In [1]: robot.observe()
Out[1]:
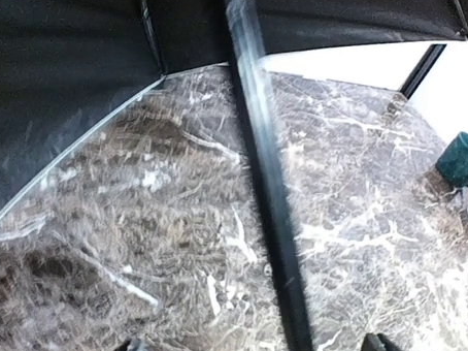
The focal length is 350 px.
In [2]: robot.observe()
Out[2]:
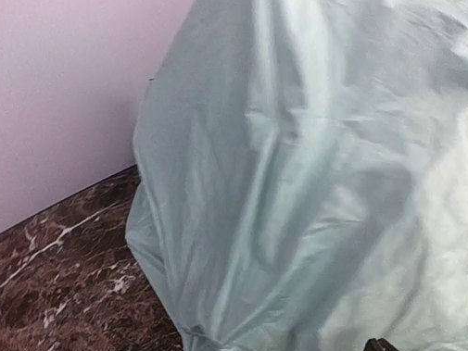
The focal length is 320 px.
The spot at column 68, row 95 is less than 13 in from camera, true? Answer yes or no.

no

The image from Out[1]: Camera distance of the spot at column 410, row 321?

Roughly 14.2 in from the viewpoint.

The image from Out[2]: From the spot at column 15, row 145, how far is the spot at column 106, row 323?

Straight line: 13.6 in.

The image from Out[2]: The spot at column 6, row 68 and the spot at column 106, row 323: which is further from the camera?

The spot at column 6, row 68.

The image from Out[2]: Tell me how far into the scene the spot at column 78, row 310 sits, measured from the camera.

Its depth is about 13.8 in.

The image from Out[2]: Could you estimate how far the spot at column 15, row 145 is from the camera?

That's 18.2 in.

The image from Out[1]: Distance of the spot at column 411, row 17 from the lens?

Maybe 13.7 in.

